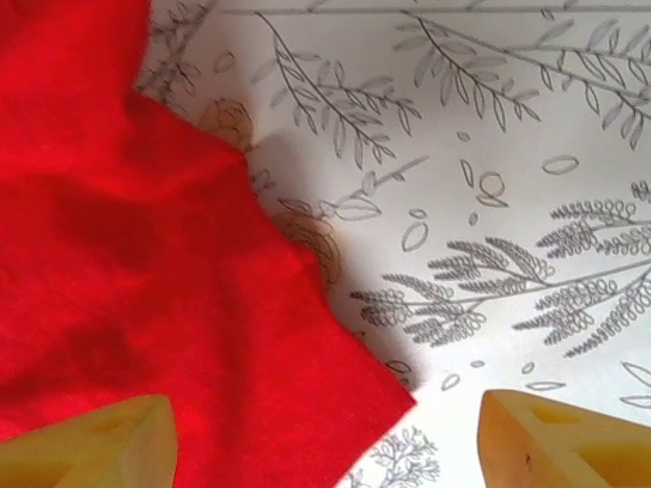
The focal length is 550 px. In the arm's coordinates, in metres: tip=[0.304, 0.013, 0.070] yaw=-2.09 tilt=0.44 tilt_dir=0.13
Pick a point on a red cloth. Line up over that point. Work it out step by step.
Red cloth: pixel (78, 255)
Where the gripper would land: (383, 320)
Error right in the image ≈ -0.083 m
Error up in the image ≈ 0.018 m
Image right, in the arm's axes = (cos(yaw), sin(yaw)) = (cos(-2.09), sin(-2.09)) = (-0.496, -0.868)
Image up, in the arm's axes = (-sin(yaw), cos(yaw)) = (0.868, -0.496)
Move = error right × image right + error up × image up = -0.083 × (-0.496, -0.868) + 0.018 × (0.868, -0.496) = (0.057, 0.063) m
New position = tip + move = (0.304, 0.013) + (0.057, 0.063) = (0.361, 0.076) m
Distance to move = √(0.057² + 0.063²) = 0.085 m
Lined up before the move (within 0.02 m)? 0.085 ≥ 0.02, so no
